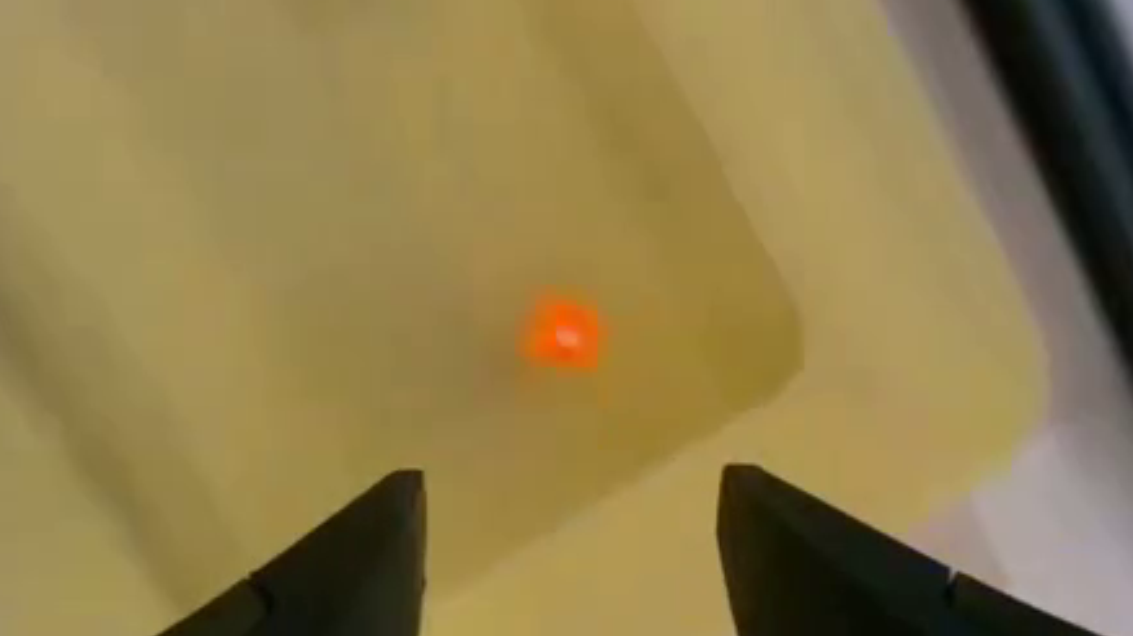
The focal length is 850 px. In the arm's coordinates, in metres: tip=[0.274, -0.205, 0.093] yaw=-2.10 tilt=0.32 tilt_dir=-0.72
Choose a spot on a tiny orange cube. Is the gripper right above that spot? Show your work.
Tiny orange cube: pixel (562, 334)
Going straight down, the gripper lands at: (526, 430)
Gap right in the image ~ 0.009 m
Gap up in the image ~ 0.025 m
Image right, in the arm's axes = (cos(yaw), sin(yaw)) = (cos(-2.10), sin(-2.10)) = (-0.505, -0.863)
Image up, in the arm's axes = (-sin(yaw), cos(yaw)) = (0.863, -0.505)
Move = gap right * image right + gap up * image up = 0.009 * (-0.505, -0.863) + 0.025 * (0.863, -0.505) = (0.017, -0.020) m
Goal = tip + move = (0.274, -0.205) + (0.017, -0.020) = (0.291, -0.225) m
Distance to move = sqrt(0.017**2 + (-0.020)**2) = 0.026 m
Lined up (within 0.02 m)? 0.026 >= 0.02, so no
